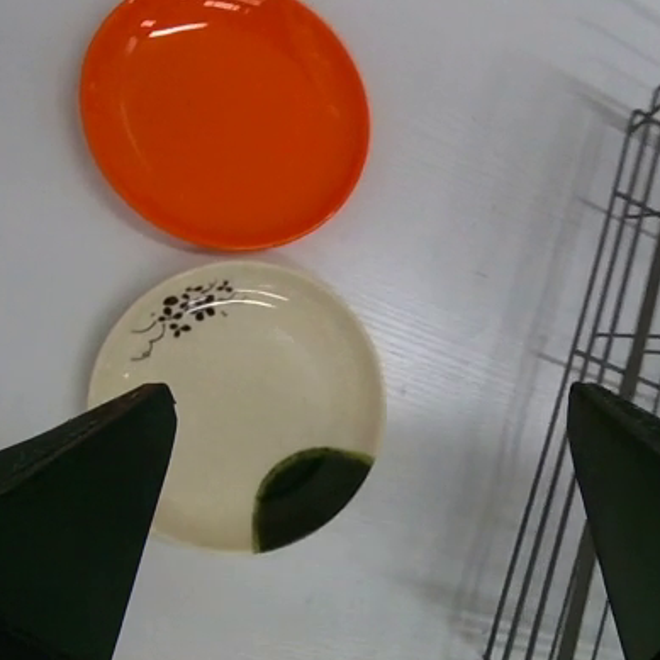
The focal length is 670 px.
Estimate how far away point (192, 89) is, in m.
0.35
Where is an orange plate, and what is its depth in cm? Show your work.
Location: (223, 99)
Edges: (119, 6), (329, 216)
Apparent size = √((329 - 119)² + (216 - 6)²) = 297 px
Actual size ≈ 14.9 cm
Depth = focal length · actual size / apparent size = 670 · 14.9 / 297 = 33.6 cm
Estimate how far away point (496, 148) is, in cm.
42.3
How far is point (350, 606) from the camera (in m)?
0.37
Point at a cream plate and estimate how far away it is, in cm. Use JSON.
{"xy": [263, 357], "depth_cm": 35.9}
